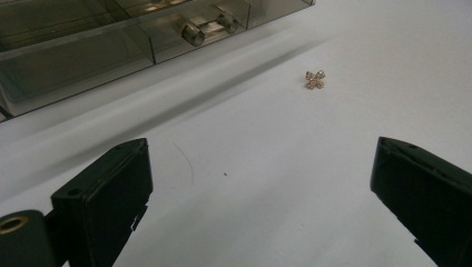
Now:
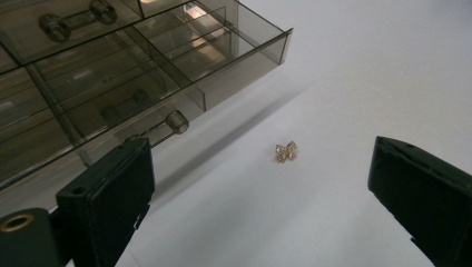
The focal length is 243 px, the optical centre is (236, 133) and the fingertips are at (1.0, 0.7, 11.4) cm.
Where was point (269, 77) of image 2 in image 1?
[296, 28]
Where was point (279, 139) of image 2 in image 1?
[308, 69]
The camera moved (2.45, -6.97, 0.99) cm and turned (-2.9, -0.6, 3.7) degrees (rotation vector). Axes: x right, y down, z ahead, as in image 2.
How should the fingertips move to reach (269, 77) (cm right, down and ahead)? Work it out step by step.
Match in image 1: (296, 28)
Lens distortion: small
Without the rotation = (296, 28) rotated by (2.9, 0.6, -3.7) degrees = (293, 9)
Parallax in y = 9 - 77 = -68 px
Pixels from centre = 9 - 133 = -124 px
Depth = (focal length * move down - pixels from centre * move ahead) / parallax = (243 * (-6.97) - (-124) * 0.99) / (-68) = (-1693.71 - (-122.76)) / (-68) = -1570.95 / (-68) = 23.1 cm
Right of the camera = (x - centre x) * depth / focal length = (269 - 236) * 23.1 / 243 = 3.1 cm
Down from the camera = (y - centre y) * depth / focal length = (77 - 133) * 23.1 / 243 = -5.3 cm
Offset = (right, down, depth) - fingertips = (3.1, -5.3, 23.1) - (1.0, 0.7, 11.4) = (2.1, -6.0, 11.7) cm
Between the fingers? no
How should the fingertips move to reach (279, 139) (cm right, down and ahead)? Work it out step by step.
Match in image 1: (308, 69)
Lens distortion: small
Without the rotation = (308, 69) rotated by (2.9, 0.6, -3.7) degrees = (307, 51)
Parallax in y = 51 - 139 = -88 px
Pixels from centre = 51 - 133 = -82 px
Depth = (focal length * move down - pixels from centre * move ahead) / parallax = (243 * (-6.97) - (-82) * 0.99) / (-88) = (-1693.71 - (-81.18)) / (-88) = -1612.53 / (-88) = 18.3 cm
Right of the camera = (x - centre x) * depth / focal length = (279 - 236) * 18.3 / 243 = 3.2 cm
Down from the camera = (y - centre y) * depth / focal length = (139 - 133) * 18.3 / 243 = 0.5 cm
Offset = (right, down, depth) - fingertips = (3.2, 0.5, 18.3) - (1.0, 0.7, 11.4) = (2.2, -0.2, 6.9) cm
Between the fingers? no
